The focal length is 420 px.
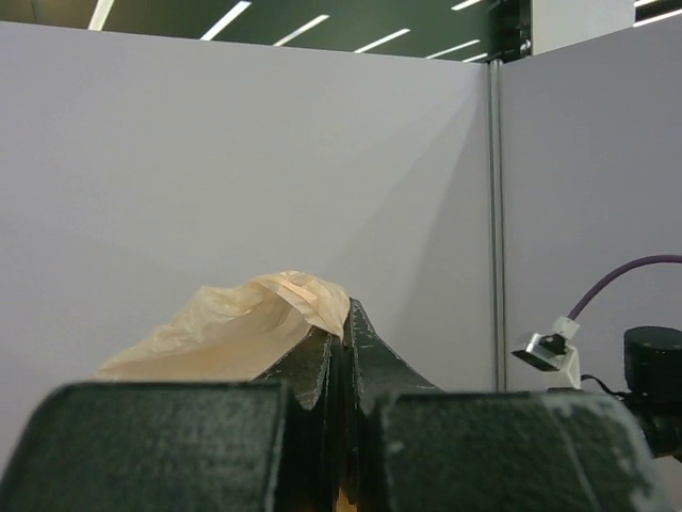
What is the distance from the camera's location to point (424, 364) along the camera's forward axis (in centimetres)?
93.2

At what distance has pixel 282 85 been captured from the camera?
2.267 ft

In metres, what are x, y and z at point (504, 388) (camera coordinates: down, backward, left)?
(0.343, -1.086, -0.412)

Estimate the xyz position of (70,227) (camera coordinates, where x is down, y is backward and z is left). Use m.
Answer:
(-0.039, -0.538, 0.359)

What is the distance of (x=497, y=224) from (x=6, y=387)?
3.139 ft

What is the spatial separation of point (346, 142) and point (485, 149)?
1.271 feet

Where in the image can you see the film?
(245, 325)

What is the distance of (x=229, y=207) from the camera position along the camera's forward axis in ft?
2.16

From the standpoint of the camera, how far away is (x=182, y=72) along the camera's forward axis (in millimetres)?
603

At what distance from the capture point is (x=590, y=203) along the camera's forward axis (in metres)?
0.84

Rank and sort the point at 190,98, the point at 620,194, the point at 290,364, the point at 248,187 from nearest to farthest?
1. the point at 290,364
2. the point at 190,98
3. the point at 248,187
4. the point at 620,194

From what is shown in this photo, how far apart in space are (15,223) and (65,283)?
0.298ft

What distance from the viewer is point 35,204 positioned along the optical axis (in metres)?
0.52

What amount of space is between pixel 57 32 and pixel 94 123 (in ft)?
0.36

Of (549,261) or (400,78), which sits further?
(549,261)

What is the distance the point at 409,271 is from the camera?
0.88 metres

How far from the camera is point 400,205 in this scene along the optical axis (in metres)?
0.85

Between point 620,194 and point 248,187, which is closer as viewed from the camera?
point 248,187
